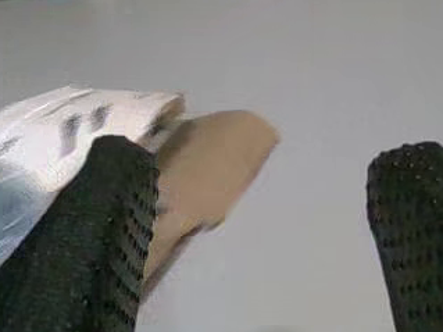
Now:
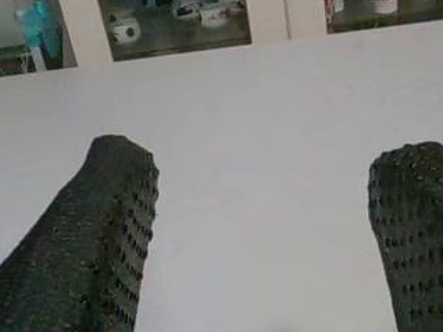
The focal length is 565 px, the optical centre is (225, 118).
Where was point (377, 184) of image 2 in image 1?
on the gripper
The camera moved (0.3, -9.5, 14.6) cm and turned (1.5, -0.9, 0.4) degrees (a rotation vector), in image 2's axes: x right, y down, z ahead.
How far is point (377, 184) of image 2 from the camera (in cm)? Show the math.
In image 1: it moves with the camera, so can't triangulate
Depth ~ 10.4 cm
